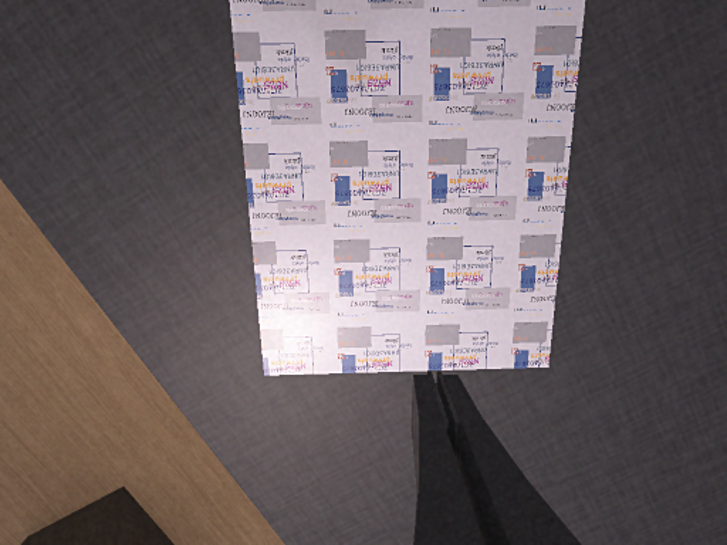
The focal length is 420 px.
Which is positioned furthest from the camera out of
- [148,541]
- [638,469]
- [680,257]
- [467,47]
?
[148,541]

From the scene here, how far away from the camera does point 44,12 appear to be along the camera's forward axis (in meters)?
0.248

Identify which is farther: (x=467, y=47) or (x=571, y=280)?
(x=571, y=280)

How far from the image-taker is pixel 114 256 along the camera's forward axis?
0.286 meters

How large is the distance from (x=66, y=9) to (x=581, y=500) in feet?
1.638

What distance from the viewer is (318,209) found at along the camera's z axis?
0.280 m

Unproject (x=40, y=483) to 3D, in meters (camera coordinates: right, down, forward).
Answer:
(-1.092, 0.713, 1.429)

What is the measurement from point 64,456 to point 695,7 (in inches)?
71.85

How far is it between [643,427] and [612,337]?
0.278 ft

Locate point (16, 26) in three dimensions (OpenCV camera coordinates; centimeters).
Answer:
(-20.5, -14.5, 24.9)

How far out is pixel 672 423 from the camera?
32.8 centimetres

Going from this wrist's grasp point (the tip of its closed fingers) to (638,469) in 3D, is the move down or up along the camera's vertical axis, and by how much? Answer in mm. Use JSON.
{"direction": "down", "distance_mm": 131}

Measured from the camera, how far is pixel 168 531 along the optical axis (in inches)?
58.65

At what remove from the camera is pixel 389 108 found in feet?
0.867

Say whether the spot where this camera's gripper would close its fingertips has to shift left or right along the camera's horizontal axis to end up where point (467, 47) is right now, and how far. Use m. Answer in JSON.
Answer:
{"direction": "right", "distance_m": 0.048}

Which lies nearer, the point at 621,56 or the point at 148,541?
the point at 621,56

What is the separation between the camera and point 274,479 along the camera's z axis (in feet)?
1.098

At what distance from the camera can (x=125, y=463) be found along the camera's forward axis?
141.4cm

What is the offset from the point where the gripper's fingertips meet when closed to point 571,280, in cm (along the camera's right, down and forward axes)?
(13.1, -2.1, 20.6)

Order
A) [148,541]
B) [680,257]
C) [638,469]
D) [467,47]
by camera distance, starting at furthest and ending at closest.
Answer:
[148,541], [638,469], [680,257], [467,47]

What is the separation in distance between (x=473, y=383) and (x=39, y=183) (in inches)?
12.86

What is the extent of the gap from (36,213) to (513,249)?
0.319m

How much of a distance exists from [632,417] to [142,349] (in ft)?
1.218

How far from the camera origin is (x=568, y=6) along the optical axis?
0.251 metres

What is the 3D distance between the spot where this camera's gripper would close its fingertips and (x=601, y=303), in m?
0.261

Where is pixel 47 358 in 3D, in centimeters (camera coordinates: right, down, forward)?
(-98.0, 26.6, 131.0)

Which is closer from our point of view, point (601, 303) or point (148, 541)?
point (601, 303)
